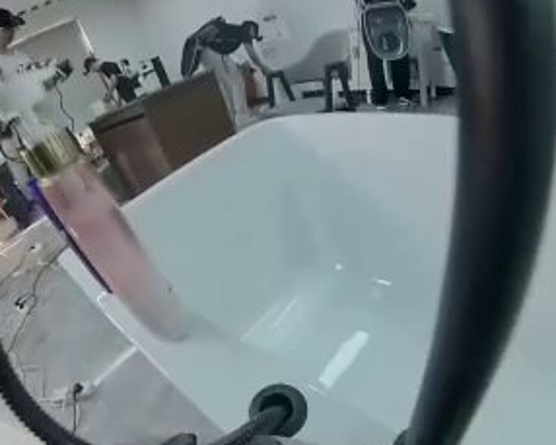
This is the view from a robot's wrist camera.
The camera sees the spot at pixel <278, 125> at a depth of 91.4cm.
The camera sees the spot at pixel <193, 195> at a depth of 73.3cm.
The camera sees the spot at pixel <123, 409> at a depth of 76.5cm.
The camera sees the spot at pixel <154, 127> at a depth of 130.1cm.
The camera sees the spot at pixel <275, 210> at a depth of 89.2cm.
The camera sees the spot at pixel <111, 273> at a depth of 22.5cm.
